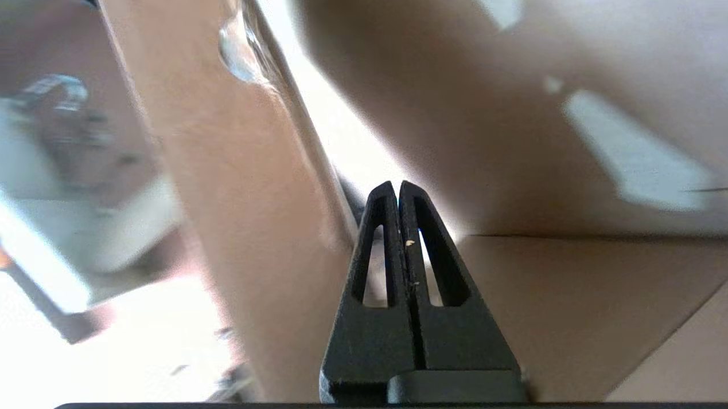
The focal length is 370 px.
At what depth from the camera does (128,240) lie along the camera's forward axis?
3.602 feet

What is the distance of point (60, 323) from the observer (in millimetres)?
1302

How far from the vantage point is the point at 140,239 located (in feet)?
3.627

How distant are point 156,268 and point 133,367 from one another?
0.353 meters

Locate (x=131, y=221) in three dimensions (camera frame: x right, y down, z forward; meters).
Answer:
(-0.703, 0.051, 1.112)

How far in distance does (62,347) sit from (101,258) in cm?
51.7

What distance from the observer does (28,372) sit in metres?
1.268

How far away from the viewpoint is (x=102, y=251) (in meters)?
1.064

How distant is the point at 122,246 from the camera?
1090mm

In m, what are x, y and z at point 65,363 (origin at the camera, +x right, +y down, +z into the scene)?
(-1.048, 0.558, 1.284)

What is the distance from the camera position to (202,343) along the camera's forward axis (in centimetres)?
130.9

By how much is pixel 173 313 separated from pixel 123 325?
0.187m

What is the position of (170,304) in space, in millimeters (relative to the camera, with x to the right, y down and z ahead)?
(-706, 366, 1341)

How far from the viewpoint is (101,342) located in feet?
4.322
